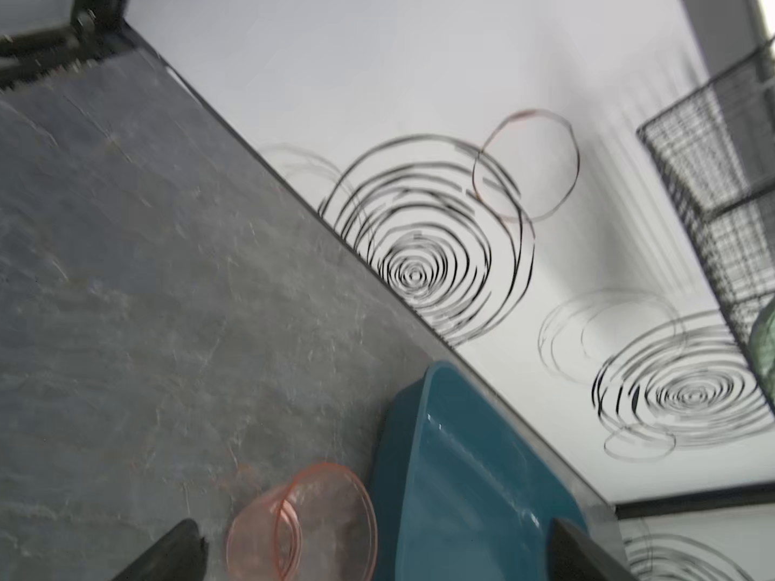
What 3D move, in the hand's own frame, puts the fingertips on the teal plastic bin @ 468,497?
Right by 114mm, down by 271mm, forward by 238mm
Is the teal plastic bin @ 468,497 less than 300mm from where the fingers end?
No
